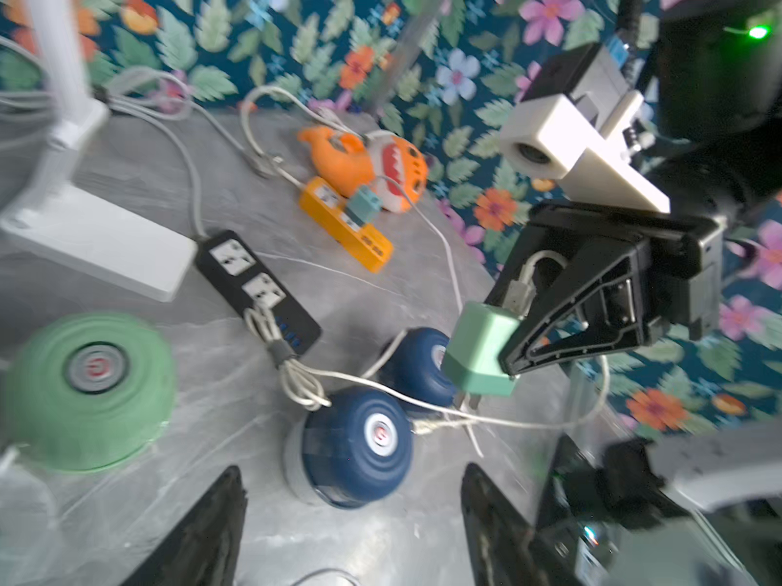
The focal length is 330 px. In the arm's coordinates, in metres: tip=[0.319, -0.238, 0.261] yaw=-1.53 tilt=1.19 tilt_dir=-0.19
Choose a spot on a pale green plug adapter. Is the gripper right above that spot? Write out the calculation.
Pale green plug adapter: at (481, 355)
Spot straight below the gripper: (208, 536)
Gap right in the image ≈ 0.079 m
Gap up in the image ≈ 0.063 m
Image right, in the arm's axes = (cos(yaw), sin(yaw)) = (cos(-1.53), sin(-1.53)) = (0.041, -0.999)
Image up, in the arm's axes = (-sin(yaw), cos(yaw)) = (0.999, 0.041)
Move = gap right × image right + gap up × image up = 0.079 × (0.041, -0.999) + 0.063 × (0.999, 0.041) = (0.066, -0.076) m
New position = tip + move = (0.319, -0.238) + (0.066, -0.076) = (0.385, -0.314) m
Distance to move = √(0.066² + (-0.076)²) = 0.101 m
Lined up (within 0.02 m)? 0.101 ≥ 0.02, so no
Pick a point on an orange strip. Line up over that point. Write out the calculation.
Orange strip: at (344, 231)
Spot straight below the gripper: (208, 536)
Gap right in the image ≈ 0.094 m
Gap up in the image ≈ 0.357 m
Image right, in the arm's axes = (cos(yaw), sin(yaw)) = (cos(-1.53), sin(-1.53)) = (0.041, -0.999)
Image up, in the arm's axes = (-sin(yaw), cos(yaw)) = (0.999, 0.041)
Move = gap right × image right + gap up × image up = 0.094 × (0.041, -0.999) + 0.357 × (0.999, 0.041) = (0.360, -0.079) m
New position = tip + move = (0.319, -0.238) + (0.360, -0.079) = (0.679, -0.317) m
Distance to move = √(0.360² + (-0.079)²) = 0.369 m
Already lined up (within 0.02 m)? 0.369 ≥ 0.02, so no
